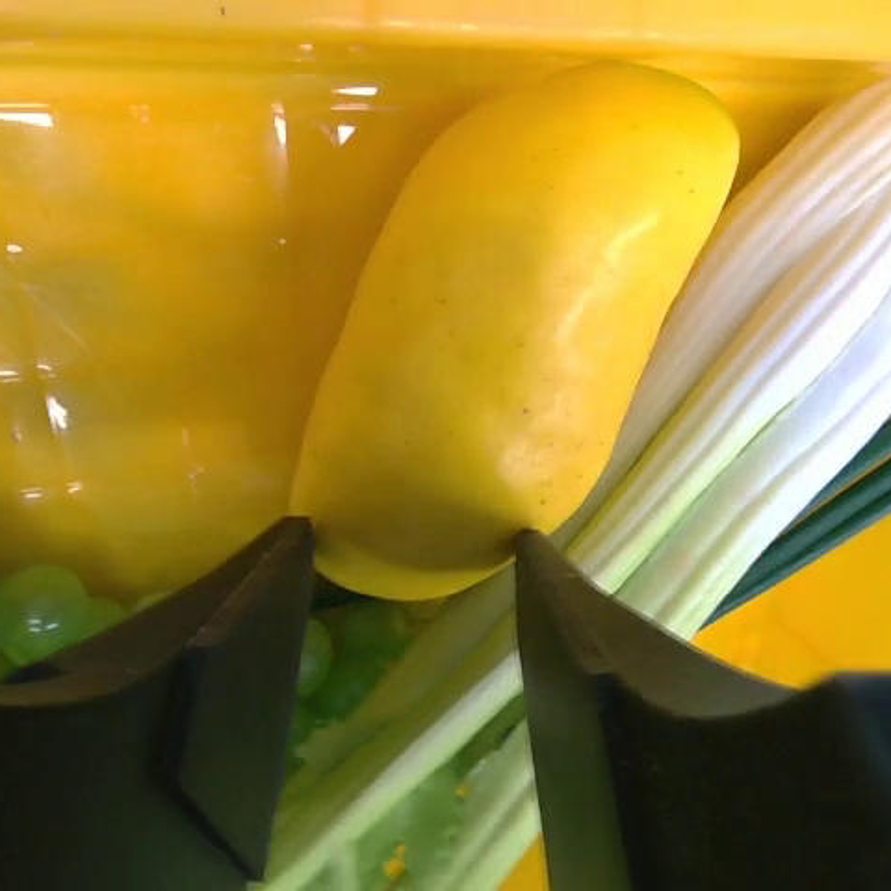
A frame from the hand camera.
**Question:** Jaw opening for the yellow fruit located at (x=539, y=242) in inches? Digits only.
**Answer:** 2.2

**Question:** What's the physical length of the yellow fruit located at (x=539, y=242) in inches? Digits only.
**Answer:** 4.3

